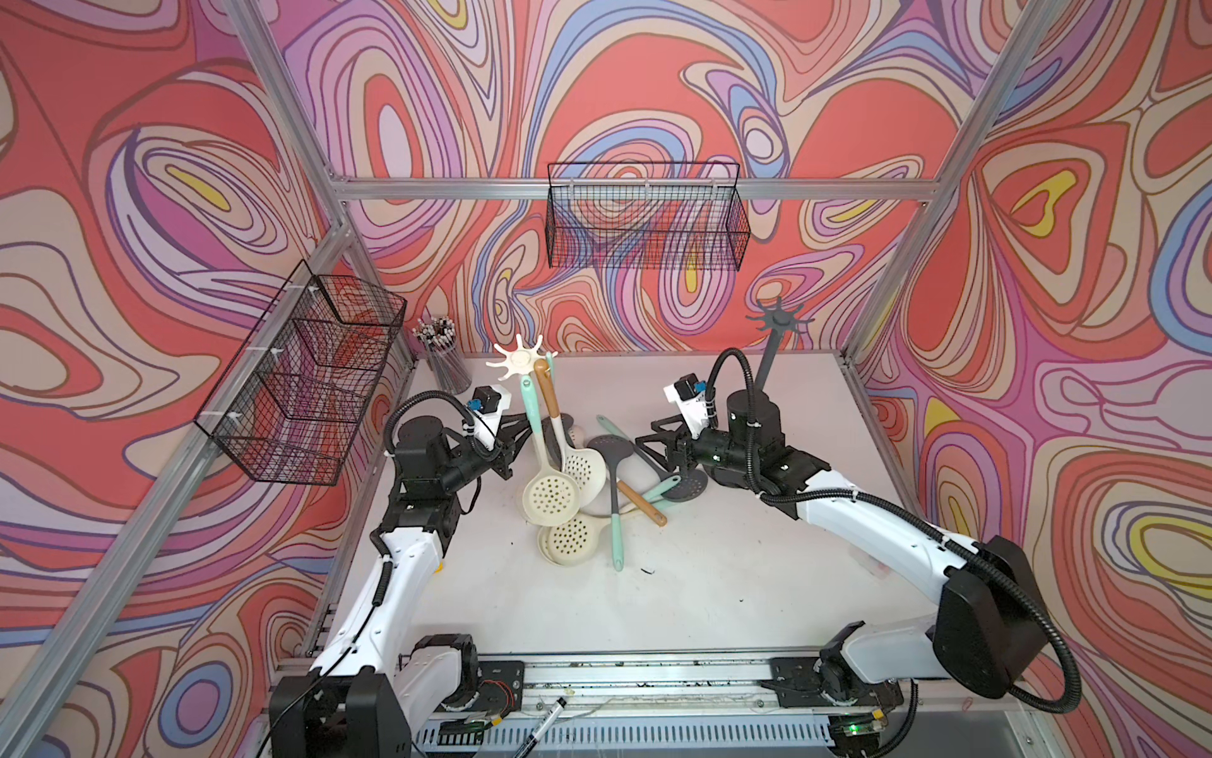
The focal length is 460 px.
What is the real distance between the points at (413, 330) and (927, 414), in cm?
111.7
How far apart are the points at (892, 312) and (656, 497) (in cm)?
71.4
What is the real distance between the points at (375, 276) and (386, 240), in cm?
9.3
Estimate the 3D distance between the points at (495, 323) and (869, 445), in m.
0.943
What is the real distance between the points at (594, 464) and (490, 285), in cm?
52.2
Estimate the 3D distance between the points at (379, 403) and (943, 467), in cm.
124.9
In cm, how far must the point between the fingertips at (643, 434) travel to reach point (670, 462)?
8.7
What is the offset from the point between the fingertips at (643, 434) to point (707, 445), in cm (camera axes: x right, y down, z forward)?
8.9, 1.0, -8.7
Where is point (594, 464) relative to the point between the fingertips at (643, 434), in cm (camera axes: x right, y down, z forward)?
-8.5, 6.5, 10.1
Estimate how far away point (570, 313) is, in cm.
115.6
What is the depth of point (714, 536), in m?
0.914
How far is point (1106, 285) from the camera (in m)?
0.615
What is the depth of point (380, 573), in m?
0.488
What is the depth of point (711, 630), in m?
0.818
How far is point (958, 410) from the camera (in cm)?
88.0
